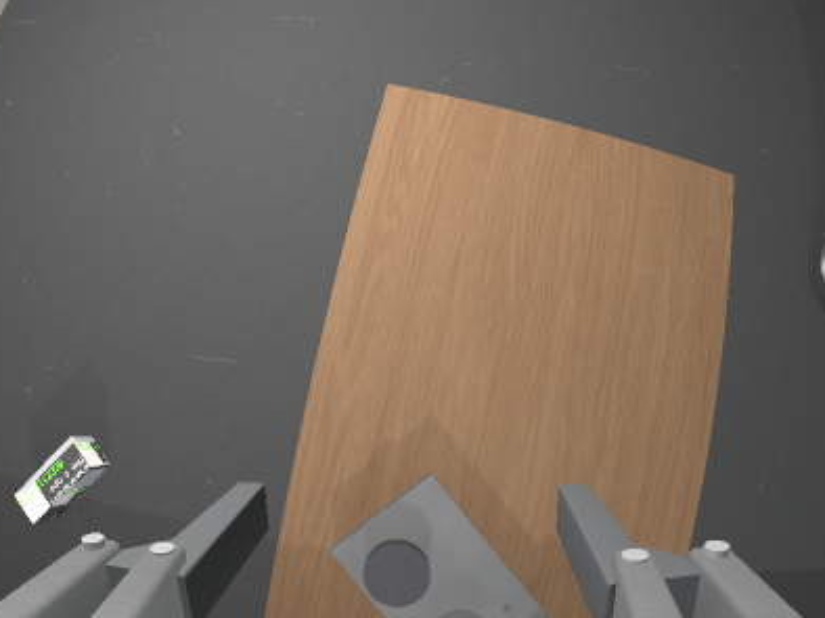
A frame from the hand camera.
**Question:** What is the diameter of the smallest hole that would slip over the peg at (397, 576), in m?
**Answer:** 0.042

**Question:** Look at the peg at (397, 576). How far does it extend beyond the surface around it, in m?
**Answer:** 0.015

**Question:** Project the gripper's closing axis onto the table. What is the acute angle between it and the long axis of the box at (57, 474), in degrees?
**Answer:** 42

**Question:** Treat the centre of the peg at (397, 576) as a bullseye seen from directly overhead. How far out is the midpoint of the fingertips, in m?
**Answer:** 0.076

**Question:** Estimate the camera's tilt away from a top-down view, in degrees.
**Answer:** 11

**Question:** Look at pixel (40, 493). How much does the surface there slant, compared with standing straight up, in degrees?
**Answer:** 89

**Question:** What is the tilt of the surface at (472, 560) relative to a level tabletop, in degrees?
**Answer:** 0

